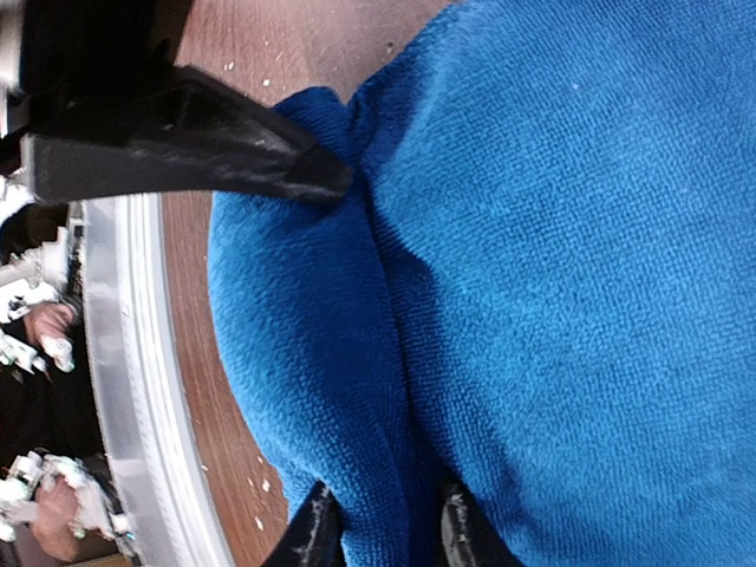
The separation between the fingertips and the blue towel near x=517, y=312 measures 5.6 cm.
